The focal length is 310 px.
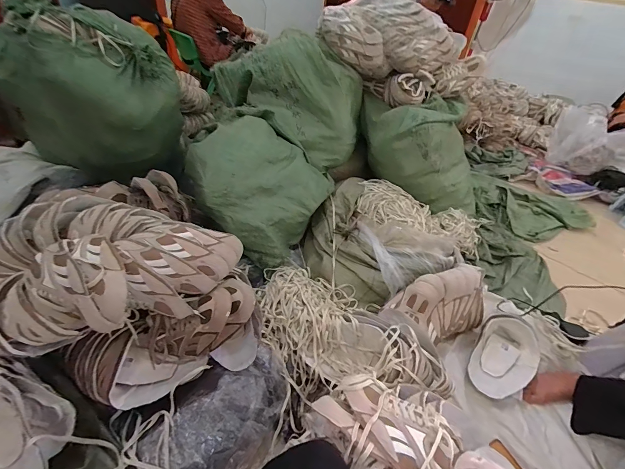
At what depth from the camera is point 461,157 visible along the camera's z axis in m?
1.435

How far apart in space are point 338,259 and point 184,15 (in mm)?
2204

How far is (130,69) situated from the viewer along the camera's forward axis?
96.7cm

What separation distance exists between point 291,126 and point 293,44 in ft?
0.957

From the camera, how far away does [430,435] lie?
0.514m

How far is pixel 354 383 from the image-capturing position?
577 millimetres

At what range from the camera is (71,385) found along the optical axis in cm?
66.5

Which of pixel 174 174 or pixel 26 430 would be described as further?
pixel 174 174

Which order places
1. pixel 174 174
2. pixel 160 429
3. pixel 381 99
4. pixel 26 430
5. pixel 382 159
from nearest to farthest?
pixel 26 430, pixel 160 429, pixel 174 174, pixel 382 159, pixel 381 99

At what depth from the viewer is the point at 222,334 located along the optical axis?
2.341 ft

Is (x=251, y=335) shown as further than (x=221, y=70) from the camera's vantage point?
No

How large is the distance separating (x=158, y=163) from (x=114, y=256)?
57.5 centimetres

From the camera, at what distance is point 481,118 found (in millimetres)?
2092

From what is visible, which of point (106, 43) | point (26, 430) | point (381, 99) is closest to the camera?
point (26, 430)

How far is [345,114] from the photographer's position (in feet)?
4.134

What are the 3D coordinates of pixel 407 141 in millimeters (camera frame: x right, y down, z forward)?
(384, -374, 1247)

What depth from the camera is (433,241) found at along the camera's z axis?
3.707 ft

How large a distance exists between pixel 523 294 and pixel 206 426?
1209mm

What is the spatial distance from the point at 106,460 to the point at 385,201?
3.629ft

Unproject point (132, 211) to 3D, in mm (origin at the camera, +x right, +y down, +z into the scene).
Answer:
(-418, -53, 730)

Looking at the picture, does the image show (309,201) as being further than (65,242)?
Yes

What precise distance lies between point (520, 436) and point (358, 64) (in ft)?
4.427

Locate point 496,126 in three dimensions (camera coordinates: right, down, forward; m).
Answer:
(1.244, -0.728, 2.090)
